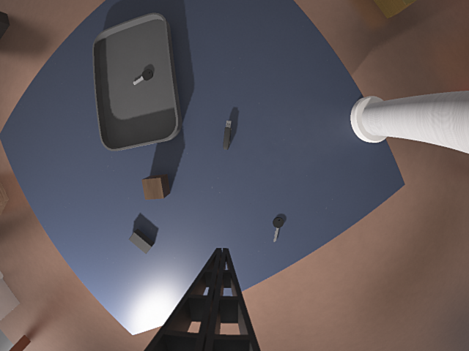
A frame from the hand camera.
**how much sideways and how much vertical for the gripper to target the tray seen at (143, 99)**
Go 172 millimeters left and 138 millimeters up.

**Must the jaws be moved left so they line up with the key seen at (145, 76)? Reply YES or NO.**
YES

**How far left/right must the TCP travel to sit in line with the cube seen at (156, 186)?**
Approximately 138 millimeters left.

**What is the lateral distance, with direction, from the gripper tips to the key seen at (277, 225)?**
84 millimeters right to line up with the key seen at (277, 225).

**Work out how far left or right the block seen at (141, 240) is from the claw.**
My estimate is 190 millimeters left.

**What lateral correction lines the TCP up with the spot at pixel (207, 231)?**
Maybe 52 millimeters left.

